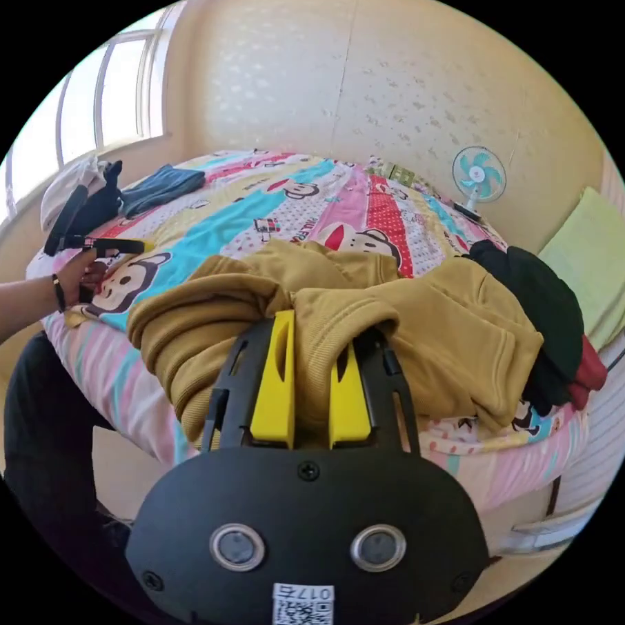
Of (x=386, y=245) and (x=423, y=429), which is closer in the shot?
(x=423, y=429)

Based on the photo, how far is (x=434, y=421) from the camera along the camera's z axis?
0.140 m

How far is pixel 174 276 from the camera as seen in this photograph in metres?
0.220

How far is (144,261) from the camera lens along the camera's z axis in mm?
232

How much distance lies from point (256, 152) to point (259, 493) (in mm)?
1656

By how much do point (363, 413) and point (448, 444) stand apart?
0.496 feet

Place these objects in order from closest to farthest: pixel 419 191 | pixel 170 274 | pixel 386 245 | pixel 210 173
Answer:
1. pixel 170 274
2. pixel 386 245
3. pixel 210 173
4. pixel 419 191

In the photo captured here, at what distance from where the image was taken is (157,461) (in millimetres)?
93

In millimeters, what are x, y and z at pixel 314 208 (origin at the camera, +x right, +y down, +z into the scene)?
(7, -259, 448)

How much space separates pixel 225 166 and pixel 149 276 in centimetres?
88.0

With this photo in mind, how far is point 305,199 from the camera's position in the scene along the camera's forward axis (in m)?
0.478

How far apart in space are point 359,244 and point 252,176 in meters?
0.516

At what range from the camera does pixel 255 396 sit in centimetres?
6.9

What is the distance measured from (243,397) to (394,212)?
62.4 centimetres

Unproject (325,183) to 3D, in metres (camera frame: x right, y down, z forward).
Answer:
(0.052, -0.485, 0.639)

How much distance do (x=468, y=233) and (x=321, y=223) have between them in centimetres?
68.1

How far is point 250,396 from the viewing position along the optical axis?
6.9cm

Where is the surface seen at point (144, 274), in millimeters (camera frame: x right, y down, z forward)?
(-240, -58, 213)

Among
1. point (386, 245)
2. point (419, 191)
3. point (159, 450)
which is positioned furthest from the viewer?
point (419, 191)

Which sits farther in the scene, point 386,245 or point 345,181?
point 345,181

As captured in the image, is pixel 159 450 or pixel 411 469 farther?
pixel 159 450

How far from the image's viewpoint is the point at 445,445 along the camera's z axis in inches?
5.01

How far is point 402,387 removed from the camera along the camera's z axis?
0.072 metres
